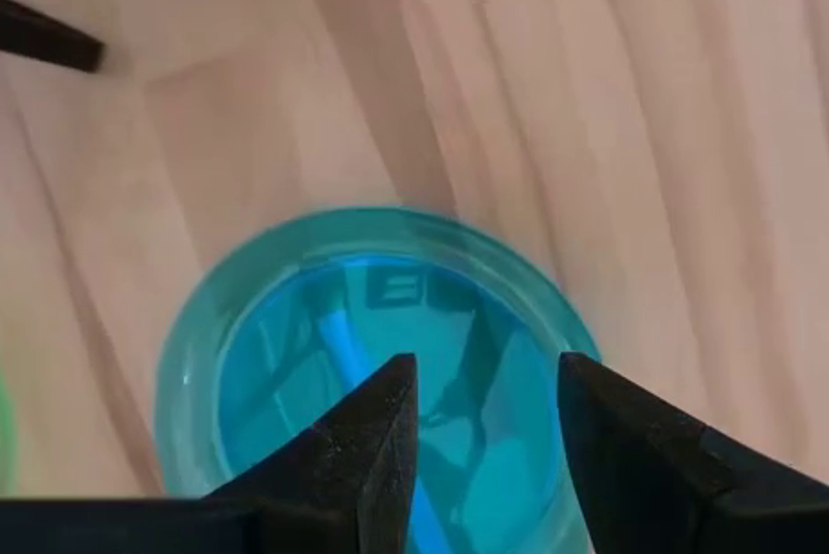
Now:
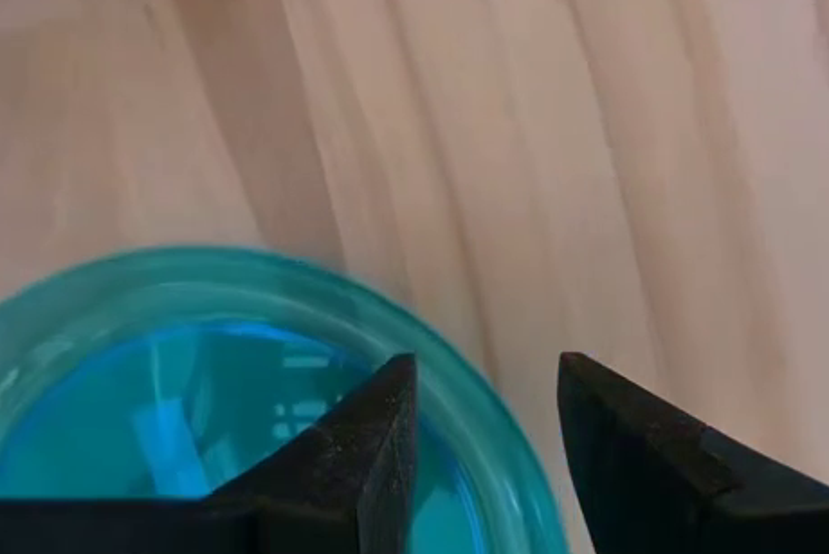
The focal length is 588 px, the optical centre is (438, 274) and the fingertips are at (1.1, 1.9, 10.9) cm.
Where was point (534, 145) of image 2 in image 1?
[587, 111]
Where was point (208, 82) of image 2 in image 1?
[351, 77]
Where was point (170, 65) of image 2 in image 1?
[323, 67]
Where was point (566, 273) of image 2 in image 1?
[612, 206]
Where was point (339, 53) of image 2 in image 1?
[444, 49]
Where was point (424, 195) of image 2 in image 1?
[508, 152]
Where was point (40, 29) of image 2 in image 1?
[234, 51]
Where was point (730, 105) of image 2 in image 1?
[739, 72]
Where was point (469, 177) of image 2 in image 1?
[540, 137]
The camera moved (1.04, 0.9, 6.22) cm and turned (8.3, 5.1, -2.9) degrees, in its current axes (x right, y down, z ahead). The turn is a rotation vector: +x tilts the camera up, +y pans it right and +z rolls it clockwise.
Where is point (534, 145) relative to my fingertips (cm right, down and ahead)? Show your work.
Match in image 1: (587, 111)
Lens distortion: small
With the camera's turn undone = (587, 111) rotated by (-8.3, -5.1, 2.9) degrees = (535, 208)
Disparity in y = 208 − 145 = 63 px
Pixels from centre = 208 − 274 = -66 px
Depth = (focal length × move down − pixels from centre × move ahead) / disparity = (588 × 0.9 − (-66) × 6.22) / 63 = (529.2 − (-410.52)) / 63 = 939.72 / 63 = 14.9 cm
Right of the camera = (x − centre x) × depth / focal length = (534 − 438) × 14.9 / 588 = 2.4 cm
Down from the camera = (y − centre y) × depth / focal length = (145 − 274) × 14.9 / 588 = -3.3 cm
Offset = (right, down, depth) − fingertips = (2.4, -3.3, 14.9) − (1.1, 1.9, 10.9) = (1.3, -5.2, 4.0) cm
Would closing now pinch that exact spot? no
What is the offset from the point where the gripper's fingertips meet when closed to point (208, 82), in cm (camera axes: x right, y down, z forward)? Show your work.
Match in image 1: (351, 77)
Lens distortion: small
With the camera's turn undone = (351, 77) rotated by (-8.3, -5.1, 2.9) degrees = (309, 160)
Disparity in x = 309 − 208 = 101 px
Pixels from centre = 309 − 438 = -129 px
Depth = (focal length × move right − pixels from centre × move ahead) / disparity = (588 × 1.04 − (-129) × 6.22) / 101 = (611.52 − (-802.38)) / 101 = 1413.9 / 101 = 14.0 cm
Right of the camera = (x − centre x) × depth / focal length = (208 − 438) × 14.0 / 588 = -5.5 cm
Down from the camera = (y − centre y) × depth / focal length = (82 − 274) × 14.0 / 588 = -4.6 cm
Offset = (right, down, depth) − fingertips = (-5.5, -4.6, 14.0) − (1.1, 1.9, 10.9) = (-6.6, -6.5, 3.1) cm
Would closing now pinch that exact spot? no
